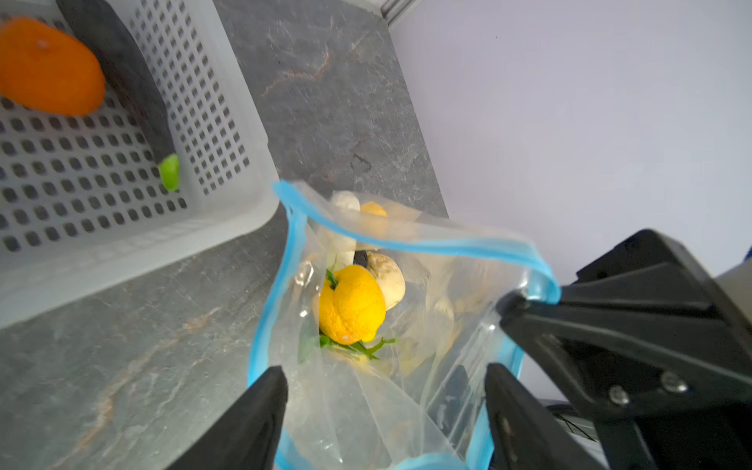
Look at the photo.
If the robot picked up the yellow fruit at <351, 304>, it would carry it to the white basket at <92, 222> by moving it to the left in the frame.
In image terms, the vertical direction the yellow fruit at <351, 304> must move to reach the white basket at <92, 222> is up.
